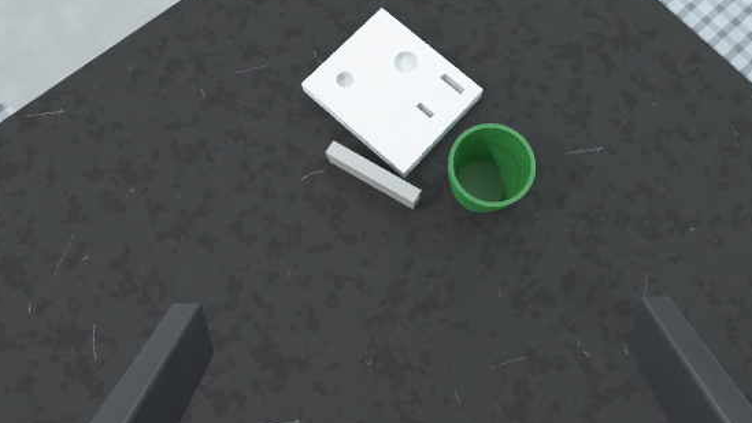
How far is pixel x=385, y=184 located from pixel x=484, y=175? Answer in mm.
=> 67
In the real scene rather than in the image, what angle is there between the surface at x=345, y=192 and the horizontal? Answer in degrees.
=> 0
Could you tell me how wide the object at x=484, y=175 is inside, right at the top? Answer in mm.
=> 44
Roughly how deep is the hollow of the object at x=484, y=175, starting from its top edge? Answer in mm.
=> 43
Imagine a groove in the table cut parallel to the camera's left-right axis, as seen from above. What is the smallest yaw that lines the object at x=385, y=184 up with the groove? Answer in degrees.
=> 31
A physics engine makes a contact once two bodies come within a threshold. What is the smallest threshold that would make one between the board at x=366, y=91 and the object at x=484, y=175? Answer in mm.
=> 19
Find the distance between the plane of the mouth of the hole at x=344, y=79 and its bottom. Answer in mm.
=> 7
